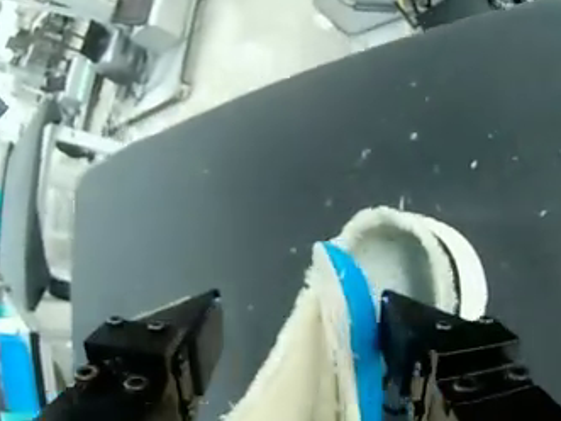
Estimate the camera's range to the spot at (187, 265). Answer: 303 mm.
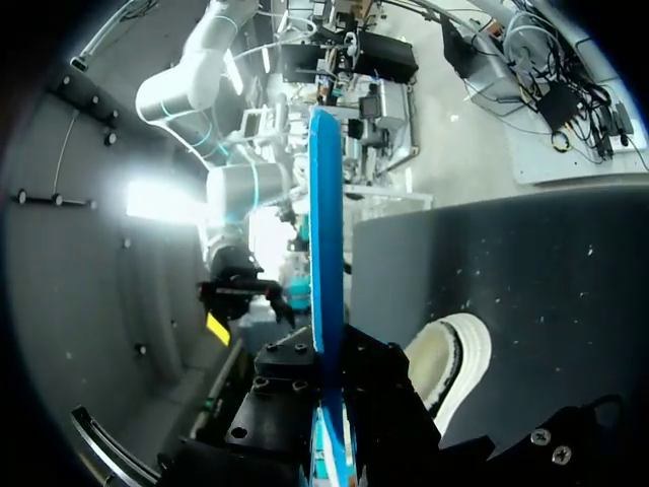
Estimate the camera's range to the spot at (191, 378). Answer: 2758 mm.
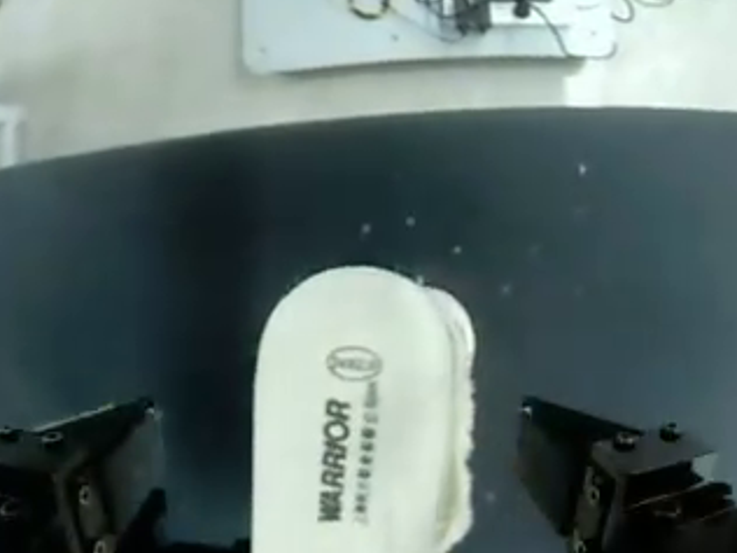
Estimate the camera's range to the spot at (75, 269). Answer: 378 mm.
